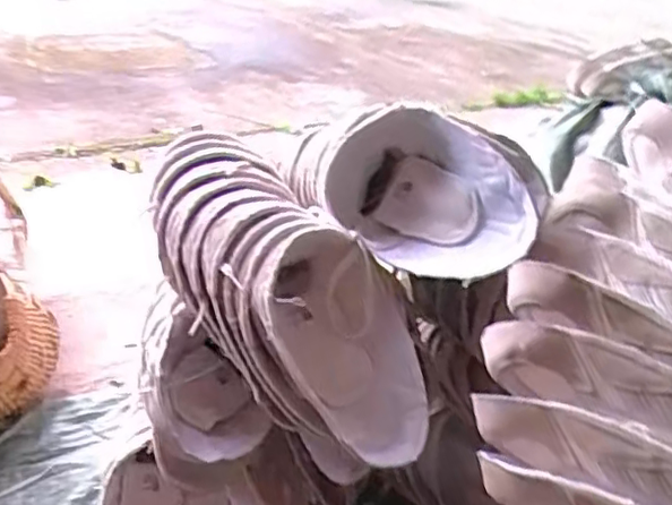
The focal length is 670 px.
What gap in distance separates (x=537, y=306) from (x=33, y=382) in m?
0.797

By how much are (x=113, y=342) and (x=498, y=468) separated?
0.981 m

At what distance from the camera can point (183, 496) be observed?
906mm

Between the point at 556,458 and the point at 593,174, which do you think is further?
the point at 593,174

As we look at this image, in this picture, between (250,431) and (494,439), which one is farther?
(250,431)

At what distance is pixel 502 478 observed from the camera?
49.5cm

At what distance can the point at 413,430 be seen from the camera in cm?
61.2

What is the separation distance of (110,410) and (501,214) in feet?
2.484

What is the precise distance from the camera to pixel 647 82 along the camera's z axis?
110.8cm

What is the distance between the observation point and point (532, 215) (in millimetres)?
600

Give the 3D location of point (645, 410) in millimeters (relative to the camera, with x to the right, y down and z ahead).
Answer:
(223, 114, 479)

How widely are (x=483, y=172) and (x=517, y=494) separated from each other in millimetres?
286

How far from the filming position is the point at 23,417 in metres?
1.067

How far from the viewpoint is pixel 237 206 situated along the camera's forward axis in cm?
66.4

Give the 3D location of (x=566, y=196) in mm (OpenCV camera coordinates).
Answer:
(212, -52, 612)

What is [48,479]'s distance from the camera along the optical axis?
965 mm

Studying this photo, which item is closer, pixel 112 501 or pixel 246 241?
pixel 246 241

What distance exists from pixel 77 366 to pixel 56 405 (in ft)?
0.509

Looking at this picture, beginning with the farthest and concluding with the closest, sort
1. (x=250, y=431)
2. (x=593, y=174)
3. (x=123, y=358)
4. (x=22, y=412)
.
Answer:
(x=123, y=358) → (x=22, y=412) → (x=250, y=431) → (x=593, y=174)

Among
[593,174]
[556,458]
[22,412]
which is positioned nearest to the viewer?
[556,458]

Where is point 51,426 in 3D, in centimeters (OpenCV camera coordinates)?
(-44.8, 27.3, 105.0)

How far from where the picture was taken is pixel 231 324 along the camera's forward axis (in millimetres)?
609

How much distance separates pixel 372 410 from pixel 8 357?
593 millimetres
